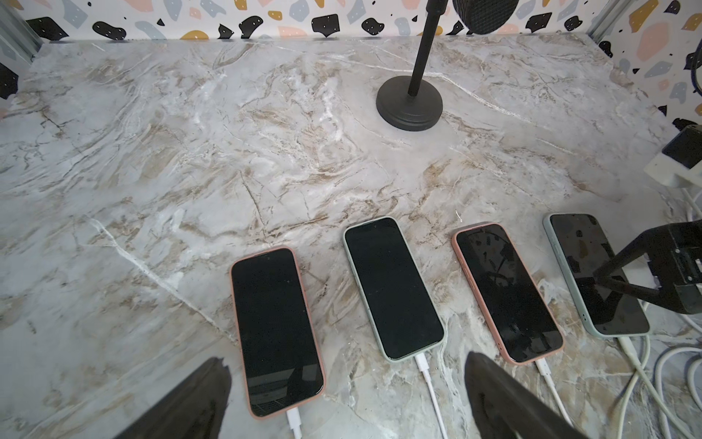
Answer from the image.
- What's the depth to the pink-cased phone at <277, 331>?
A) 24.7 cm
B) 14.5 cm
- A
- Does the ray from the fingers go within 5 cm of the pink-cased phone at <277, 331>?
A) No
B) Yes
- A
